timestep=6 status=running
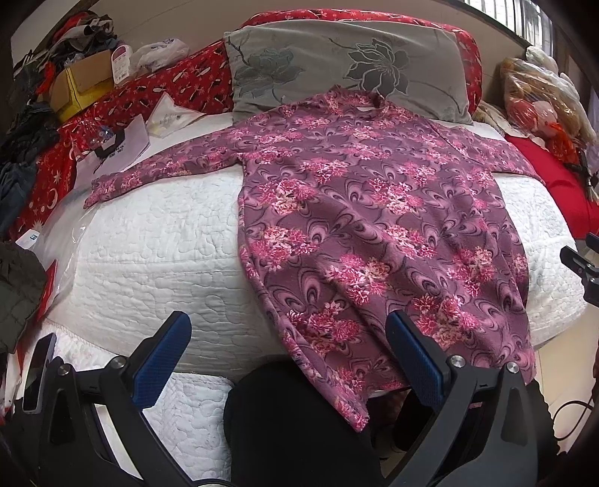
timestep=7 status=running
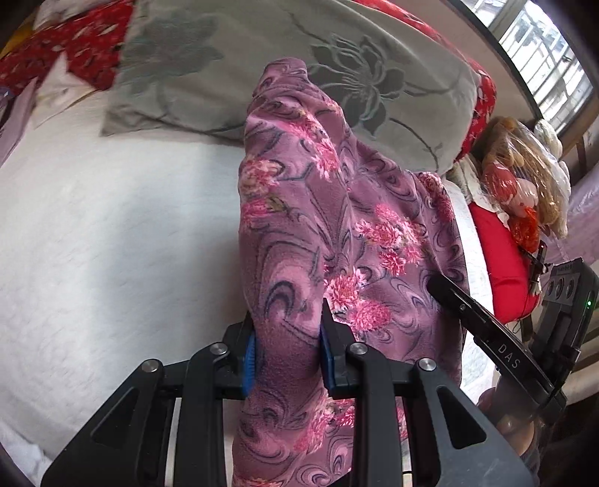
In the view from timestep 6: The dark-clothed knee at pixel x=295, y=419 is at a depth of 14.8 cm.
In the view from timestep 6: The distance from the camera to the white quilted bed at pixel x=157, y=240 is 26.9 cm.
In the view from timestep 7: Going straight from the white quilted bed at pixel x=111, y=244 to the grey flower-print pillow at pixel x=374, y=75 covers 36.4 cm.
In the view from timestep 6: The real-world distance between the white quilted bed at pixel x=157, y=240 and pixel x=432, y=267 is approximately 32.8 cm.
